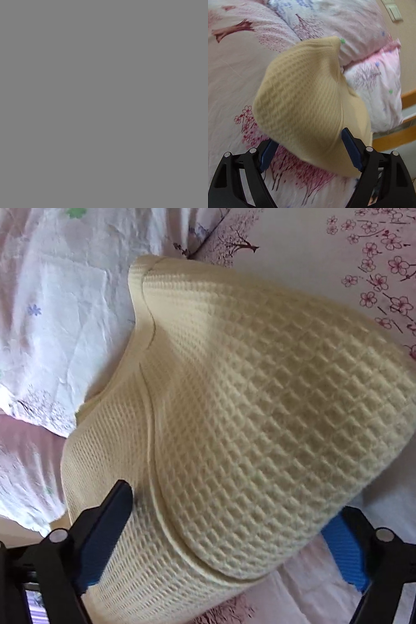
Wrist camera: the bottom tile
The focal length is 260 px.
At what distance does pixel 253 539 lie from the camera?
85mm

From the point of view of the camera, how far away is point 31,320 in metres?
0.246

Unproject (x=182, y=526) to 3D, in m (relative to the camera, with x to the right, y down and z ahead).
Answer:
(-0.011, 0.046, 0.100)

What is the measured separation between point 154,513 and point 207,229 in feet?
1.091

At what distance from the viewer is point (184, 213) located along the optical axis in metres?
0.239

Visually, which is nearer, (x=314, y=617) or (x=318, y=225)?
(x=314, y=617)

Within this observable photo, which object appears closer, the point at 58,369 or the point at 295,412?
the point at 295,412

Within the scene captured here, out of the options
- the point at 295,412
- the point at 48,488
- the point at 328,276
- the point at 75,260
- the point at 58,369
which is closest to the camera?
the point at 295,412

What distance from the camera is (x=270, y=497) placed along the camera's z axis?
3.14 inches

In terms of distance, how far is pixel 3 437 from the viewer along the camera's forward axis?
398mm

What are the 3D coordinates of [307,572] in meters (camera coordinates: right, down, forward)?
(0.046, 0.074, 0.098)

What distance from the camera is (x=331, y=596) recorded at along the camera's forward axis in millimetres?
83

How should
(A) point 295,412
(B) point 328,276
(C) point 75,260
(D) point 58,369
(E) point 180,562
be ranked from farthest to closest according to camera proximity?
1. (D) point 58,369
2. (C) point 75,260
3. (B) point 328,276
4. (E) point 180,562
5. (A) point 295,412

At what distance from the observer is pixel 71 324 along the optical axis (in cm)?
26.9

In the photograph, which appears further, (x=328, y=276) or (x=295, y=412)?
(x=328, y=276)

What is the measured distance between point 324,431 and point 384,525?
0.175 ft

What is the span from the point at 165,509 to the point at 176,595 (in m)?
0.050

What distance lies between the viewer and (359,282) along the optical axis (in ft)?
0.340

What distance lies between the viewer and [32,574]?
0.057 m

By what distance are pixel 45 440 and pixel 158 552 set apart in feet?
1.459

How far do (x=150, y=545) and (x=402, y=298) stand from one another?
0.165m

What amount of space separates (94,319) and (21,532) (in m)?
0.871

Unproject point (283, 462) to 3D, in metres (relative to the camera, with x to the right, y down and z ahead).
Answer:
(0.024, 0.015, 0.078)
